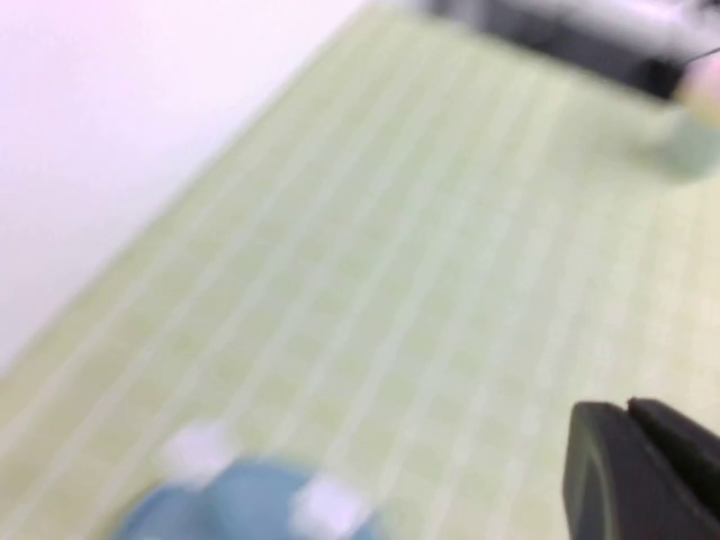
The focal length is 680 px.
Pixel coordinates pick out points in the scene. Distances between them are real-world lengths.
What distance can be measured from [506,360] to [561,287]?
95 millimetres

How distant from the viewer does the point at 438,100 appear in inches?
28.82

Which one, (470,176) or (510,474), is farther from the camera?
(470,176)

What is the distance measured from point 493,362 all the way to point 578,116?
356mm

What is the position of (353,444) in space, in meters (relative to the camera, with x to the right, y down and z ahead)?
(0.001, 0.113, 0.462)

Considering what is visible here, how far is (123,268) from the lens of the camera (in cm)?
53.8

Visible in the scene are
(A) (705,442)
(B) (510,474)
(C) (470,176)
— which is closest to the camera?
(A) (705,442)

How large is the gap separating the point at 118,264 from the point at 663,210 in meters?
0.500

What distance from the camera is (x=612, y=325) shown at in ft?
1.812

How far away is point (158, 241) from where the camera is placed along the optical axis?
0.560 metres

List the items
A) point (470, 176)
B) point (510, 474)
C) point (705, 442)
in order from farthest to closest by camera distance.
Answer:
point (470, 176), point (510, 474), point (705, 442)

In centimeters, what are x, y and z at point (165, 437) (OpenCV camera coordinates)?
(-12.2, 10.4, 44.9)

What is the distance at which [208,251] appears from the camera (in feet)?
1.822

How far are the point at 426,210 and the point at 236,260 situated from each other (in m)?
0.182

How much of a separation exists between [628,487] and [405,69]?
0.724 metres

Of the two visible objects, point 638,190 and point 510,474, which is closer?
point 510,474

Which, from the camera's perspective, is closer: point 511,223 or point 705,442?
point 705,442

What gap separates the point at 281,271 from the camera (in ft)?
1.804

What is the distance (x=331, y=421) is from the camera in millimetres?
471

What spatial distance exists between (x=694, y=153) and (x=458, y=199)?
256 mm

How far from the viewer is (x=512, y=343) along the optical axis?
1.746 feet

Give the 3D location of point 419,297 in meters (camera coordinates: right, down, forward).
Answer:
(0.054, 0.016, 0.551)

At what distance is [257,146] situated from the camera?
2.106 ft
